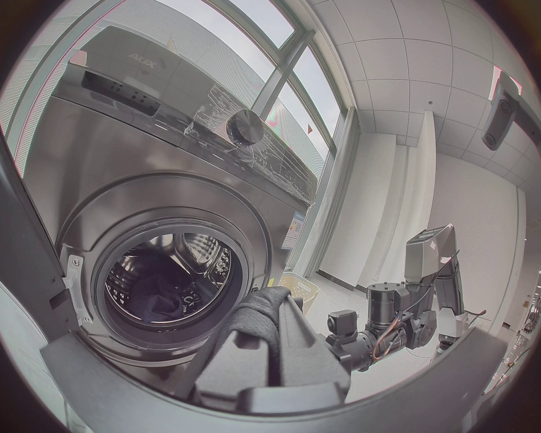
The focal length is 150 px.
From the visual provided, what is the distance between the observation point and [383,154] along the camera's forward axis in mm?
2089

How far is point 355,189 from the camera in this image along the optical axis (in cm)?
229.4

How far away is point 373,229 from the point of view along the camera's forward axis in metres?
2.027

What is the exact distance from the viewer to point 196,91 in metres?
0.146

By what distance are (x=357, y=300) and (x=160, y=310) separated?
2259mm

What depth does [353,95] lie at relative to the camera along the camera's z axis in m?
1.630

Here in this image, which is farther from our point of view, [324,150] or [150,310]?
[324,150]

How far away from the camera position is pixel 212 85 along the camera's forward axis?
6.34 inches

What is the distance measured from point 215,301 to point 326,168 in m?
2.239

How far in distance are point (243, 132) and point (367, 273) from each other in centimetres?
271.2

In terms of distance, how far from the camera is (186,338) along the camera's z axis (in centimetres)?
25.6

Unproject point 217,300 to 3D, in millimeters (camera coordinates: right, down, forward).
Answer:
(-150, 238, 365)

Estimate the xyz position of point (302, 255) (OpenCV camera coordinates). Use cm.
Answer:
(43.6, 53.9, 193.6)

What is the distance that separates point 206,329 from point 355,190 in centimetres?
268.3

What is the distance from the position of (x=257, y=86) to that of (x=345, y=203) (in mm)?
2160

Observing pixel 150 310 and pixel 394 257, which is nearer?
pixel 150 310

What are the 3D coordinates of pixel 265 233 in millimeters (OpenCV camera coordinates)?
(-12, 40, 333)

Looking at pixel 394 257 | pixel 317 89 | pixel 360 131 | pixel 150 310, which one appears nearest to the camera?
pixel 150 310

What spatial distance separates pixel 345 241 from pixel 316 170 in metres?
1.251

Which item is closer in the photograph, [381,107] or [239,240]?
[239,240]

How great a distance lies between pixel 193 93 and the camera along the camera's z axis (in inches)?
5.66

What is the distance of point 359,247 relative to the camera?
2.101m

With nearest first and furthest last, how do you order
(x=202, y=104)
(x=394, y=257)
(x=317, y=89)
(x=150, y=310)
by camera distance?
1. (x=202, y=104)
2. (x=150, y=310)
3. (x=317, y=89)
4. (x=394, y=257)
